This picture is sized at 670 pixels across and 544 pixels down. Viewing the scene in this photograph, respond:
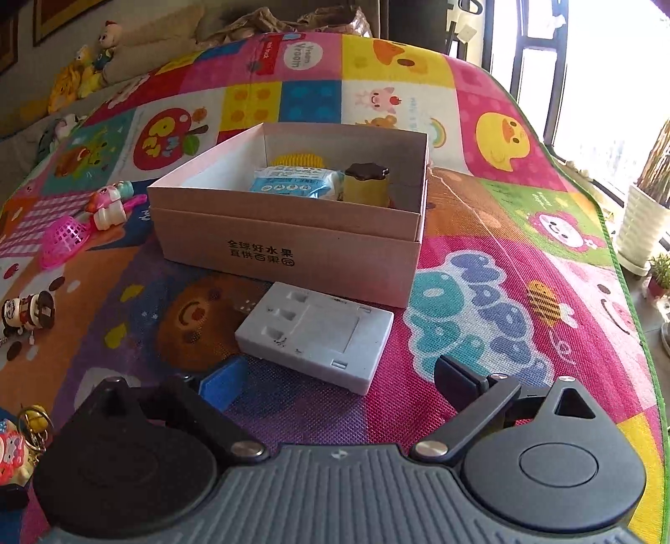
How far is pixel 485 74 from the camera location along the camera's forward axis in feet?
1.531

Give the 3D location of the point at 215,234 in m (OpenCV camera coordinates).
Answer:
(-0.086, -0.034, 0.204)

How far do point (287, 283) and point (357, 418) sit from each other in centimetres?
10.7

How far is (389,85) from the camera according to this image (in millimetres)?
453

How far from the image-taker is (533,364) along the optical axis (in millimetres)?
160

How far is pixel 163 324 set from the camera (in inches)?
7.43

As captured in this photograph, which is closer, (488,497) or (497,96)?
(488,497)

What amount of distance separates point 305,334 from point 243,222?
0.083 metres

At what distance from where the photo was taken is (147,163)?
427 millimetres

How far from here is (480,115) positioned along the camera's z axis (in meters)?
0.457

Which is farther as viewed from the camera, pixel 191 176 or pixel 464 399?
pixel 191 176

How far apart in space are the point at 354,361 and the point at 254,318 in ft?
0.202

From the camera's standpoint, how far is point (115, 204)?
0.285 metres

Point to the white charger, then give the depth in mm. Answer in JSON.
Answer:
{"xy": [313, 335], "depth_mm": 165}

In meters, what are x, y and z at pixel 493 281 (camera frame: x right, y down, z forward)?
(0.119, -0.002, 0.220)

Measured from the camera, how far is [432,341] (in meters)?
0.181

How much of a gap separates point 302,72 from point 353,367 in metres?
0.516

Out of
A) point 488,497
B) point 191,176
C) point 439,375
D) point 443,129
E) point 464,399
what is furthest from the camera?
point 443,129
